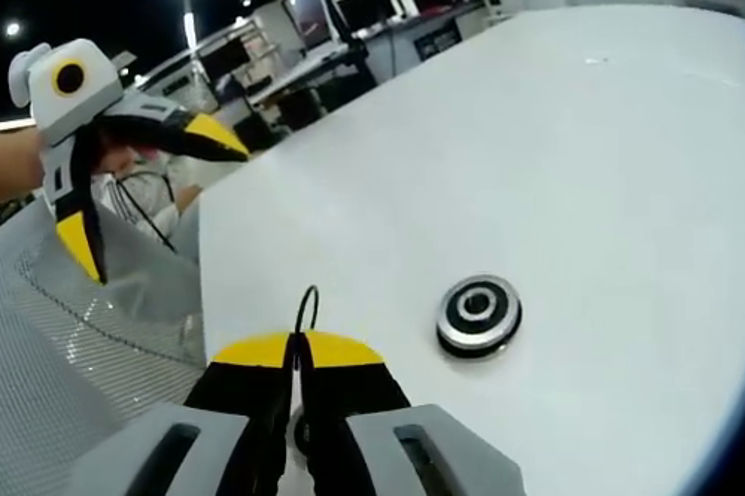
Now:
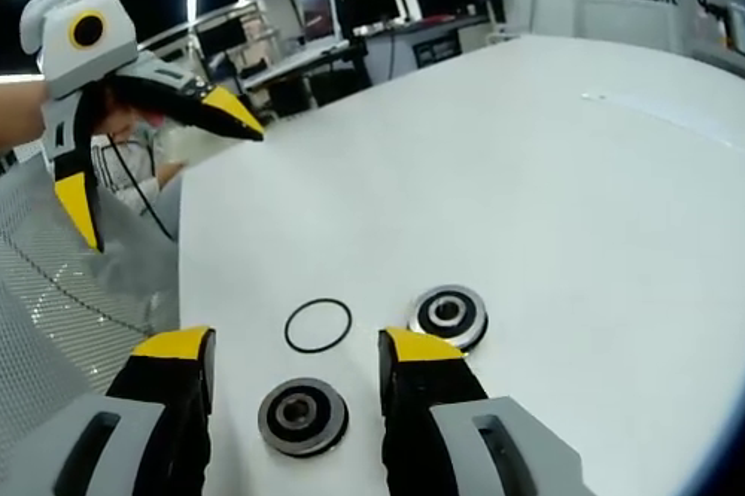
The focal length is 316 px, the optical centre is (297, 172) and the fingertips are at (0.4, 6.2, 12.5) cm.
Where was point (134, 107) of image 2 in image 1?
[129, 144]
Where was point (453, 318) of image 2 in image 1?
[484, 310]
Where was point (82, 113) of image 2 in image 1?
[77, 156]
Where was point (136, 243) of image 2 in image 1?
[156, 273]
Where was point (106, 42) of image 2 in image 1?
[89, 87]
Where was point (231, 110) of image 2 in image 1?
[213, 135]
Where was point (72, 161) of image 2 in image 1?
[71, 202]
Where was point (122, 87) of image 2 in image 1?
[113, 125]
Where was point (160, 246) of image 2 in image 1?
[181, 273]
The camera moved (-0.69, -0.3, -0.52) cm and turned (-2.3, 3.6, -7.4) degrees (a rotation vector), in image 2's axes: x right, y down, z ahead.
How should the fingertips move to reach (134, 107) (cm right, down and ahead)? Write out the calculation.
Match in image 1: (129, 144)
Lens distortion: too large to triangulate
Estimated depth ≈ 23.0 cm
Right of the camera ≈ -13.3 cm
Down from the camera ≈ -5.3 cm
From the fingertips = (right, down, depth) - fingertips = (-13.3, -5.3, 23.0) - (0.4, 6.2, 12.5) = (-13.7, -11.5, 10.5) cm
Would closing now pinch that exact spot? no
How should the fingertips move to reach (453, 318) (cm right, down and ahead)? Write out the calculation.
Match in image 1: (484, 310)
Lens distortion: too large to triangulate
Estimated depth ≈ 13.2 cm
Right of the camera ≈ 7.8 cm
Down from the camera ≈ 7.3 cm
From the fingertips = (right, down, depth) - fingertips = (7.8, 7.3, 13.2) - (0.4, 6.2, 12.5) = (7.4, 1.1, 0.7) cm
Would closing now pinch that exact spot? no
